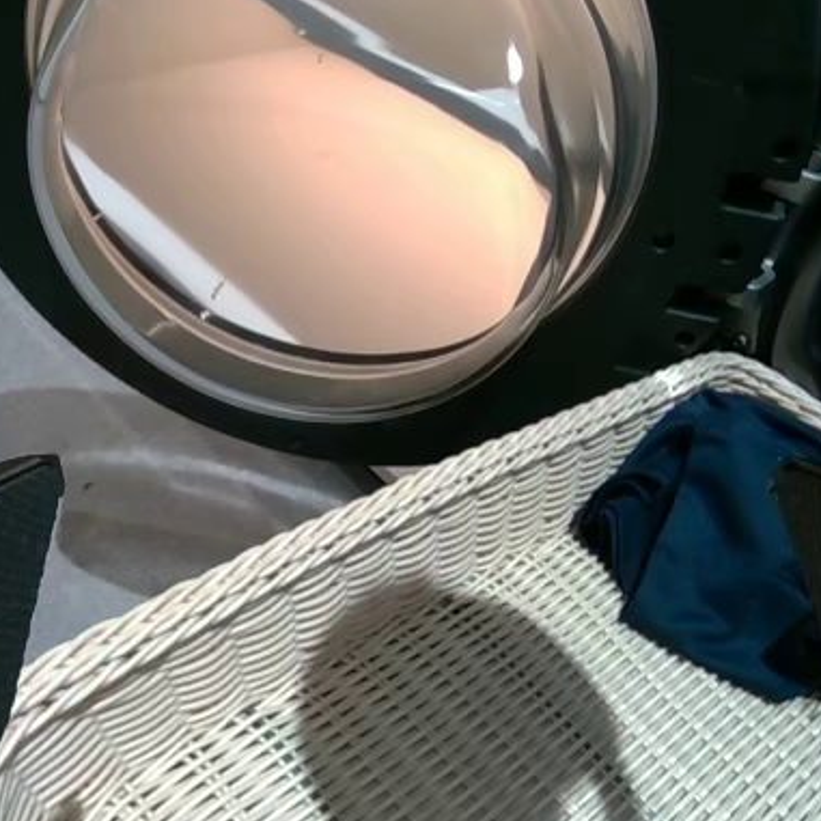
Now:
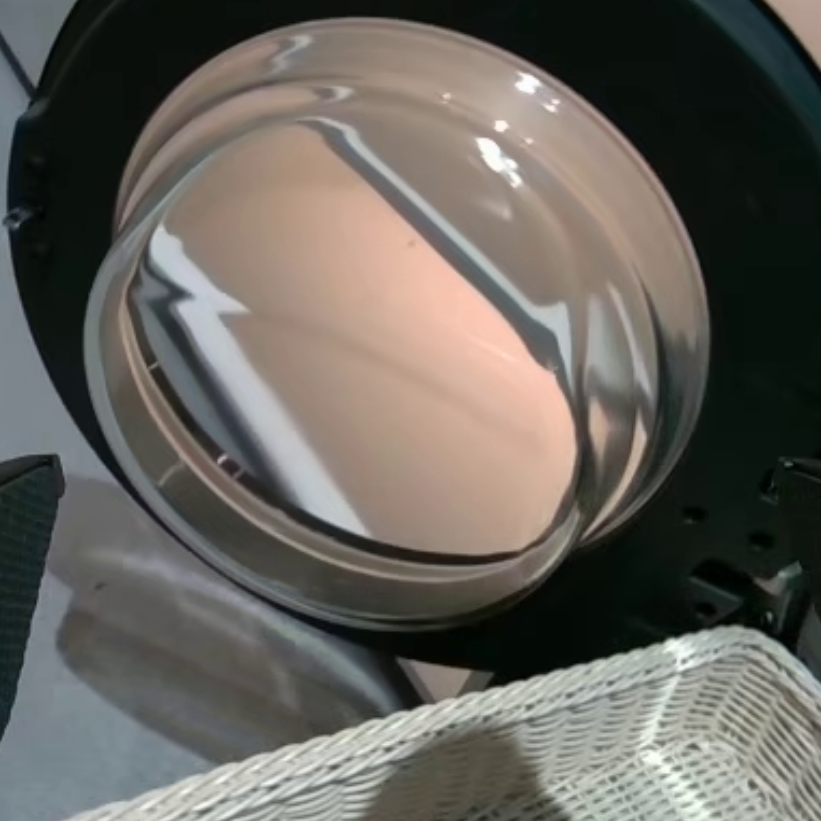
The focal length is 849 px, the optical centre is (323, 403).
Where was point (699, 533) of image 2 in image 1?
[670, 261]
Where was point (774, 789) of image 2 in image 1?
hidden
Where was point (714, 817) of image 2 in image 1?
hidden
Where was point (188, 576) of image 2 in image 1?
[172, 459]
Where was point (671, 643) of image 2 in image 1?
[661, 372]
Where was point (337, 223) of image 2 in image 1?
out of view
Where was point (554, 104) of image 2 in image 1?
out of view
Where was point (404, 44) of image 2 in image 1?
out of view
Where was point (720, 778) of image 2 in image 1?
hidden
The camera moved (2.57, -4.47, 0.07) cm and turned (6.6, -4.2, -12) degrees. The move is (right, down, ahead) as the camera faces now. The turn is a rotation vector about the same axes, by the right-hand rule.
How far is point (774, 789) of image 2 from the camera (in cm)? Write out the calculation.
In image 1: hidden, so can't triangulate
Depth ≈ 42.3 cm
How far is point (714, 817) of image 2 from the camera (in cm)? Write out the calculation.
In image 1: hidden, so can't triangulate
Depth ≈ 41.0 cm
